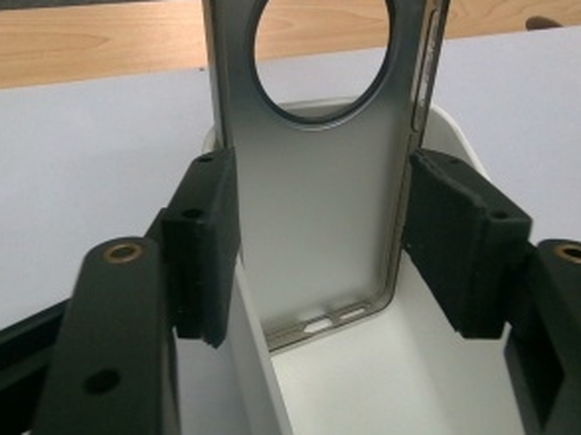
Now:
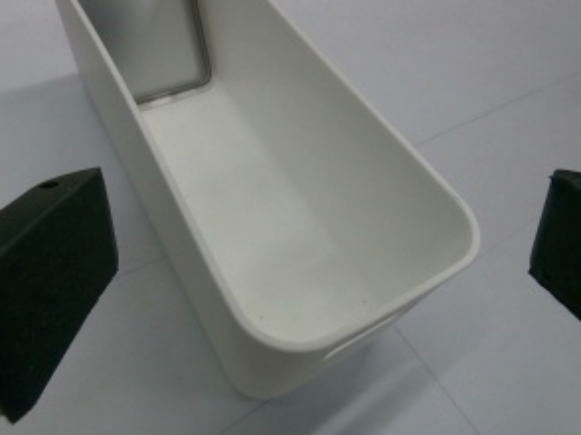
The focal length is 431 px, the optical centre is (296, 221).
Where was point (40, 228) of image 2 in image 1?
on the gripper
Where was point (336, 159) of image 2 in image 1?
out of view
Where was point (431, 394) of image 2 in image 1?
out of view
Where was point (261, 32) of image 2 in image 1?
hidden
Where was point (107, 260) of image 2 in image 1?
on the gripper
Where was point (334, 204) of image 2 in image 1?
out of view
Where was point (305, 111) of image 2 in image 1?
out of view
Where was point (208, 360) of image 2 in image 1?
out of view
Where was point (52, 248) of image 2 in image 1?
on the gripper
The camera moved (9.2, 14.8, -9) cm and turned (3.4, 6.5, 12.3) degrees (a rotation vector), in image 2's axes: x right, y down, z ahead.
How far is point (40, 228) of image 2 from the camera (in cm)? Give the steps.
Match in image 1: it moves with the camera, so can't triangulate
Estimated depth ~ 6.8 cm
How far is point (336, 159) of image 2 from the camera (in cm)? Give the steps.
Match in image 1: out of view, so can't triangulate
Estimated depth ~ 22.2 cm
